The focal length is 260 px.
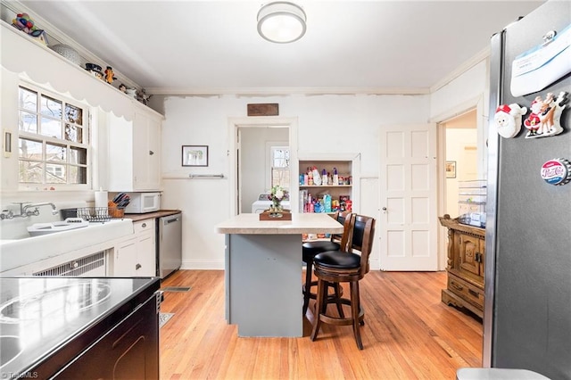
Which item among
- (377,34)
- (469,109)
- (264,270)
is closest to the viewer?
(264,270)

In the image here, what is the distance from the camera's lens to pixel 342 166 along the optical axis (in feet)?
13.6

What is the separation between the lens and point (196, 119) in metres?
3.89

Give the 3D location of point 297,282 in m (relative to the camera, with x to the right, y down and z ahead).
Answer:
(0.09, 0.72, 2.03)

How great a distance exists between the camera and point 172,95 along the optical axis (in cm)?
388

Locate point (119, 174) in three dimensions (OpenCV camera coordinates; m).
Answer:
(-2.02, -0.19, 3.16)

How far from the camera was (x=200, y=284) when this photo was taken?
130 inches

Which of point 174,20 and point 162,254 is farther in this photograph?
point 162,254

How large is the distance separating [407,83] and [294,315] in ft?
11.1

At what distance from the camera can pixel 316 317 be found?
2.03 metres

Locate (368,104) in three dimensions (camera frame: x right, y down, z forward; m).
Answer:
(1.24, -1.27, 3.87)

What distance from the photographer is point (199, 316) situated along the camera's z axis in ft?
8.04

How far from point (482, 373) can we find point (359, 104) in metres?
3.66

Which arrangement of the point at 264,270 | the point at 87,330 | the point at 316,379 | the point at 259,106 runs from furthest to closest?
the point at 259,106
the point at 264,270
the point at 316,379
the point at 87,330

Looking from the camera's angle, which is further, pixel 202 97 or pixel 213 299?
pixel 202 97

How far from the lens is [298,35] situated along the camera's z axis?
2.15 metres

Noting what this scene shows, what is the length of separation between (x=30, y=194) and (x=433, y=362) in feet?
11.1

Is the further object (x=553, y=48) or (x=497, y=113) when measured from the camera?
(x=497, y=113)

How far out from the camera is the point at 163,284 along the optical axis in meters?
3.26

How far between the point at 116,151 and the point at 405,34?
3438mm

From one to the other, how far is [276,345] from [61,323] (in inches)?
65.6

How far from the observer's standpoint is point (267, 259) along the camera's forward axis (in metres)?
2.04

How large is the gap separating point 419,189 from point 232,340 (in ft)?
10.2
